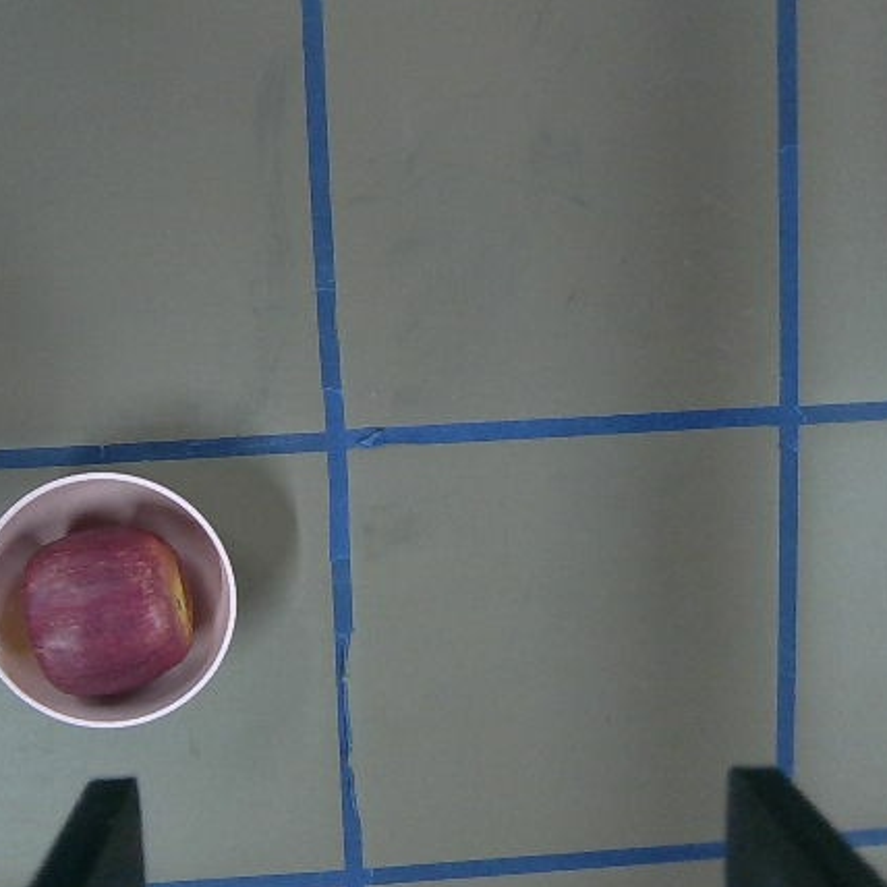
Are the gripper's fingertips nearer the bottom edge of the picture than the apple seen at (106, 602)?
yes

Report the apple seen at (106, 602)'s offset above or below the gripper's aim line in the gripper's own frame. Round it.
4 centimeters down

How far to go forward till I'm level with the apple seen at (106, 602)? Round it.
27 centimeters

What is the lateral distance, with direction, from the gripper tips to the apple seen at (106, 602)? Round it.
13 centimeters to the left

